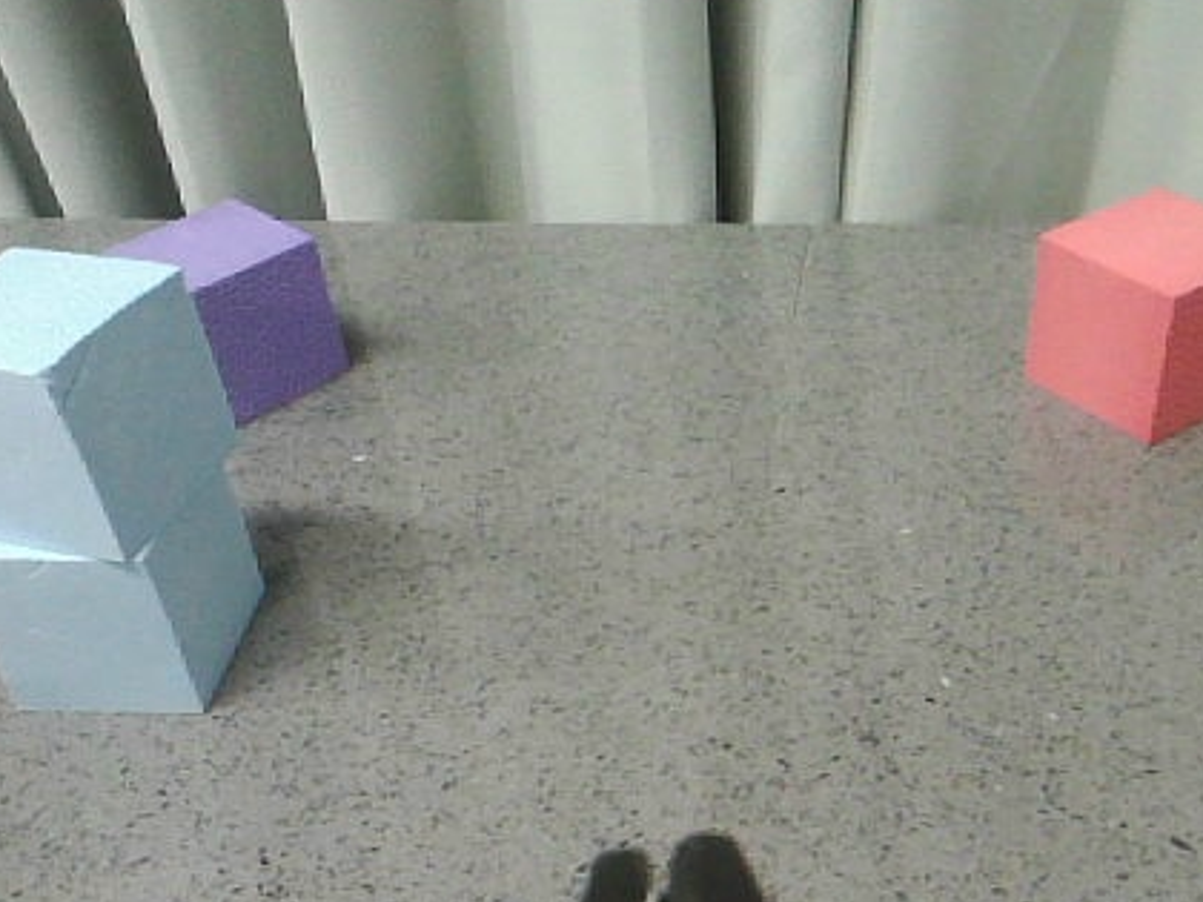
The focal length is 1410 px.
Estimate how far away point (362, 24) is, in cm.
64.6
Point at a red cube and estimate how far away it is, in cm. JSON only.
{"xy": [1164, 290], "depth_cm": 46.7}
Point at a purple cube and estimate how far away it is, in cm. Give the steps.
Position in the image: (253, 270)
Endpoints: (186, 215), (318, 385)
Size in the image = sqrt((318 - 186)^2 + (385 - 215)^2) = 215 px
Real size ≈ 8.2 cm
Depth = focal length * real size / size in the image = 1410 * 8.2 / 215 = 53.8 cm
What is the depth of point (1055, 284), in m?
0.506
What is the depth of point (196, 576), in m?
0.423
